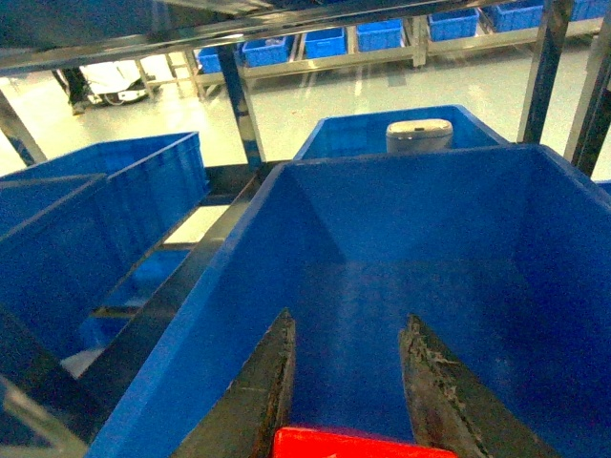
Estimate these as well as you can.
Input: Depth check: which is nearer the camera, the red block at (353, 445) or the surface at (467, 295)?
(a) the surface at (467, 295) (b) the red block at (353, 445)
Output: b
Input: Farther one, the surface at (139, 439) or the surface at (248, 229)?
(a) the surface at (248, 229) (b) the surface at (139, 439)
Output: a
Input: I'm trying to tell which is farther from the camera, the surface at (117, 362) or the surface at (430, 270).
(a) the surface at (430, 270) (b) the surface at (117, 362)
Output: a
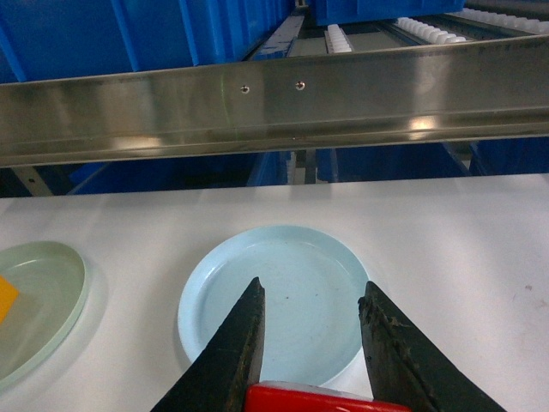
Input: Depth check: which is nearer the camera, the surface at (363, 233) or the red block at (319, 397)?
(a) the red block at (319, 397) (b) the surface at (363, 233)
Output: a
Input: Farther one, the surface at (112, 43) or the surface at (144, 263)?
(a) the surface at (144, 263) (b) the surface at (112, 43)
Output: a
Input: I'm trying to tell which is farther from the camera, the surface at (460, 276) or the surface at (127, 236).
(a) the surface at (127, 236) (b) the surface at (460, 276)
Output: a
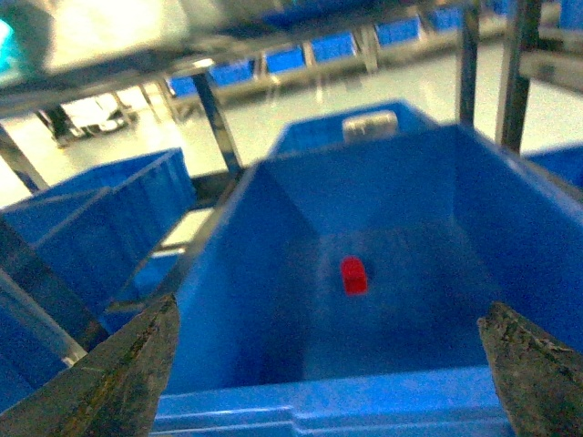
Input: Depth check: which is nearer the camera, the surface at (94, 405) or the red block at (354, 275)?
(a) the surface at (94, 405) (b) the red block at (354, 275)
Output: a
Input: Farther one, the surface at (346, 131) or the surface at (332, 251)?
(a) the surface at (332, 251) (b) the surface at (346, 131)
Output: b
Input: I'm trying to tell which is farther from the camera, the surface at (301, 255) or the surface at (518, 52).
(a) the surface at (518, 52) (b) the surface at (301, 255)
Output: a
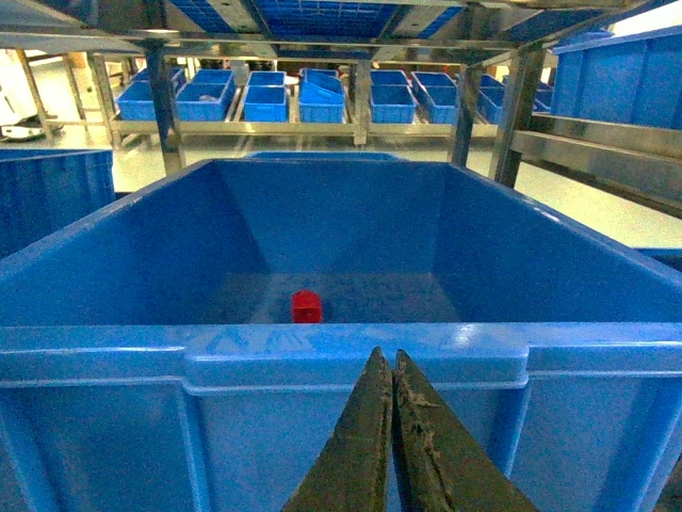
Input: Depth check: which is nearer the camera, the small red block at (307, 307) or the surface at (506, 346)?
(a) the small red block at (307, 307) (b) the surface at (506, 346)
Output: b
Input: Farther one, the surface at (107, 198) or the surface at (107, 27)?
(a) the surface at (107, 198) (b) the surface at (107, 27)
Output: a
Input: I'm trying to tell which is farther from the camera, the surface at (555, 147) or the surface at (252, 448).
(a) the surface at (252, 448) (b) the surface at (555, 147)
Output: b
